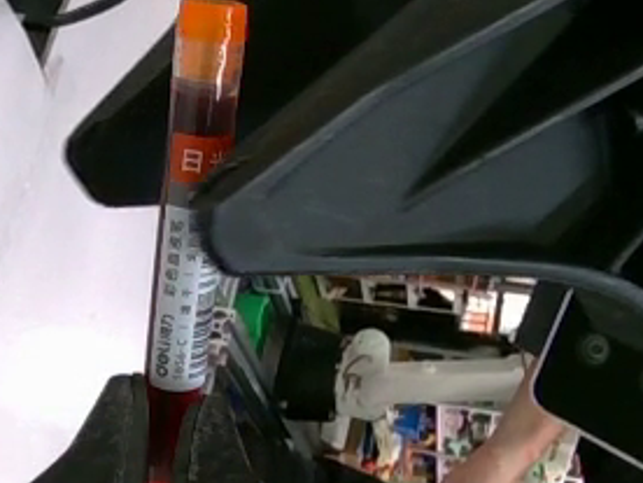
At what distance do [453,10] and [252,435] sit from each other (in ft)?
3.148

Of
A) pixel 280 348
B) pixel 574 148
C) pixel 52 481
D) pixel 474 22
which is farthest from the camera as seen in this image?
pixel 280 348

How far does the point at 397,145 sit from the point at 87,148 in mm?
49

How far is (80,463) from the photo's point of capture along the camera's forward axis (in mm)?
101

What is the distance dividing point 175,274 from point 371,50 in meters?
0.041

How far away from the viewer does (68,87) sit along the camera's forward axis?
53.4 centimetres

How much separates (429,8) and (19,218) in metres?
0.406

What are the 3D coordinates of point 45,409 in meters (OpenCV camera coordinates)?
(-0.171, 0.104, 0.548)

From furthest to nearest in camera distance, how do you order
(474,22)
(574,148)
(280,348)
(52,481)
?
(280,348)
(574,148)
(474,22)
(52,481)

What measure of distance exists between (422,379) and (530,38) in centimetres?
93.0

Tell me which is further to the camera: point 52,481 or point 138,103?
point 138,103

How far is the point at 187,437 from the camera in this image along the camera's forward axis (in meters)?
0.113

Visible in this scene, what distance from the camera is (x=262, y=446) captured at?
42.08 inches

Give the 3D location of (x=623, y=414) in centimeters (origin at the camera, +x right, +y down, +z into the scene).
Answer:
(7.5, 4.4, 23.7)

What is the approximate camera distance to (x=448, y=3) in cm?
13.1

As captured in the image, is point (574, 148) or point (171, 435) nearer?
point (171, 435)

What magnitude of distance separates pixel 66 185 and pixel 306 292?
1.878ft

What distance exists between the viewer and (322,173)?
0.125m

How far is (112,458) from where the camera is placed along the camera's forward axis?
104 millimetres

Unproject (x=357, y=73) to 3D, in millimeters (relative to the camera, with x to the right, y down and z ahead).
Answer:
(5, -22, 127)

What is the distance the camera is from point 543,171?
0.158m

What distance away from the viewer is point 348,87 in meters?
0.125
